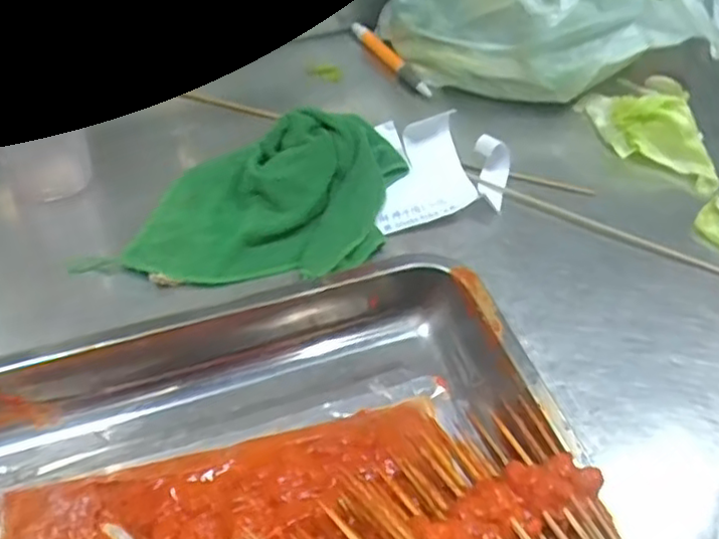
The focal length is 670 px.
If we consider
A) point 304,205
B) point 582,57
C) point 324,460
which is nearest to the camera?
point 324,460

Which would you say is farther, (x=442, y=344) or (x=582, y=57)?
(x=582, y=57)

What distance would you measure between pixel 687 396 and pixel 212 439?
0.307 meters

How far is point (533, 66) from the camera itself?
60.9 centimetres

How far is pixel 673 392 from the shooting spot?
0.444m

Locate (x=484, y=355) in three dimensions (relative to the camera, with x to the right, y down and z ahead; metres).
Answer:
(0.076, 0.052, 0.408)

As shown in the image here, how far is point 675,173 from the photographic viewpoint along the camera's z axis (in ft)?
1.996

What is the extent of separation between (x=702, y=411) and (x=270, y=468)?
27.9cm

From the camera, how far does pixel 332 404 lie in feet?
1.319

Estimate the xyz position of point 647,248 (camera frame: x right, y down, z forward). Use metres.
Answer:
(0.230, -0.016, 0.536)

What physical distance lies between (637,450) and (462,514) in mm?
158

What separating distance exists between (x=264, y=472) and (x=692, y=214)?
43.2 centimetres

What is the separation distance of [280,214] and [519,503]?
10.89 inches

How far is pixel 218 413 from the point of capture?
15.97 inches

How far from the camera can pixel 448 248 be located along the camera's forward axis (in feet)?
1.692

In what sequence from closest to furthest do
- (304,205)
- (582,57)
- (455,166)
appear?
(304,205) < (455,166) < (582,57)

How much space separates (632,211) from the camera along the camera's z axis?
1.890 ft

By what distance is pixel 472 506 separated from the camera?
1.016 feet

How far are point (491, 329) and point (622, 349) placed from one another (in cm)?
11.9

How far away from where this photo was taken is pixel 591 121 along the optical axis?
648 millimetres

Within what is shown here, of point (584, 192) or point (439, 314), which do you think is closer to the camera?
point (439, 314)

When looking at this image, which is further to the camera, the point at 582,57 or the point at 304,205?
the point at 582,57

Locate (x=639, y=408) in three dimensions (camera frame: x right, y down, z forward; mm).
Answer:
(180, 90, 432)
